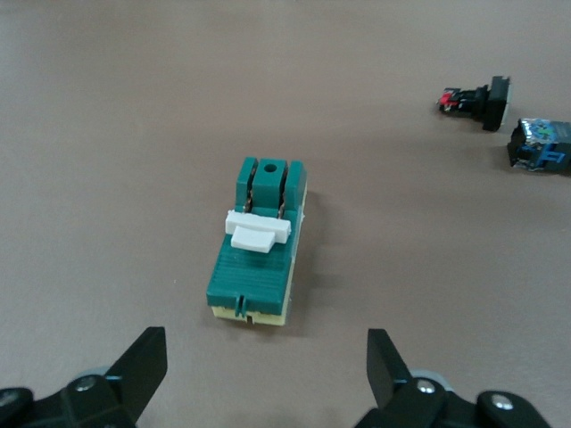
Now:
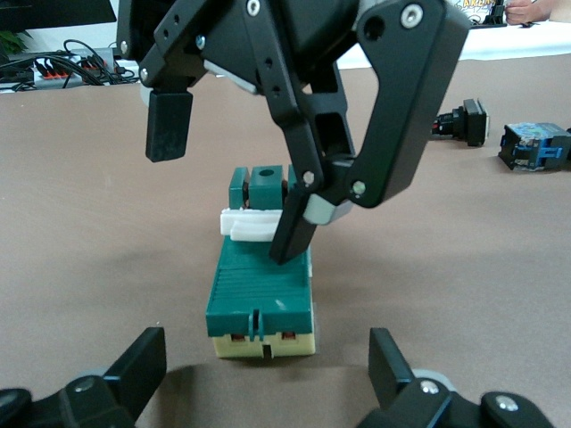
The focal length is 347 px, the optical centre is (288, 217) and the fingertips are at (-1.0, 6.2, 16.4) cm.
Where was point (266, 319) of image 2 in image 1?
[248, 303]
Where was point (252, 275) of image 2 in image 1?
[244, 264]
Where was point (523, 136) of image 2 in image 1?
[530, 137]
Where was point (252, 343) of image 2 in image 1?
[239, 313]
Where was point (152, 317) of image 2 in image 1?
[171, 275]
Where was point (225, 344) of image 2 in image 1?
[219, 310]
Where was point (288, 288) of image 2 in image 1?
[269, 281]
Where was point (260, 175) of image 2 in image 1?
[264, 170]
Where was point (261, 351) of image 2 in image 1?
[245, 319]
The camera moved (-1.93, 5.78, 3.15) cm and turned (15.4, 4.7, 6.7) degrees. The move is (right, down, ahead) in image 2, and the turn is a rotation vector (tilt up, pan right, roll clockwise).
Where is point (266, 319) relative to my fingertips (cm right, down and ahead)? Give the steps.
Same point in image 1: (248, 303)
Lens distortion: small
Corrected for the turn = (248, 303) rotated by (-15.4, -4.7, -6.7) degrees = (230, 420)
Shift in y = 420 − 319 = 101 px
Pixels from centre = 420 − 217 = 203 px
Depth = (focal length × move down − pixels from centre × move ahead) / shift = (347 × 5.78 − 203 × 3.15) / 101 = (2005.66 − 639.45) / 101 = 1366.21 / 101 = 13.5 cm
Right of the camera = (x − centre x) × depth / focal length = (266 − 288) × 13.5 / 347 = -0.9 cm
Down from the camera = (y − centre y) × depth / focal length = (319 − 217) × 13.5 / 347 = 4.0 cm
Offset = (right, down, depth) − fingertips = (-0.9, 4.0, 13.5) − (-1.0, 6.2, 16.4) = (0.1, -2.2, -2.9) cm
Would the fingertips close on that exact spot? no
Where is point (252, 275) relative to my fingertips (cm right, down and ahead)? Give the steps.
Same point in image 1: (244, 264)
Lens distortion: small
Corrected for the turn = (244, 264) rotated by (-15.4, -4.7, -6.7) degrees = (222, 374)
Shift in y = 374 − 275 = 99 px
Pixels from centre = 374 − 217 = 157 px
Depth = (focal length × move down − pixels from centre × move ahead) / shift = (347 × 5.78 − 157 × 3.15) / 99 = (2005.66 − 494.55) / 99 = 1511.11 / 99 = 15.3 cm
Right of the camera = (x − centre x) × depth / focal length = (252 − 288) × 15.3 / 347 = -1.6 cm
Down from the camera = (y − centre y) × depth / focal length = (275 − 217) × 15.3 / 347 = 2.6 cm
Offset = (right, down, depth) − fingertips = (-1.6, 2.6, 15.3) − (-1.0, 6.2, 16.4) = (-0.6, -3.6, -1.1) cm
Would the fingertips close on that exact spot? no
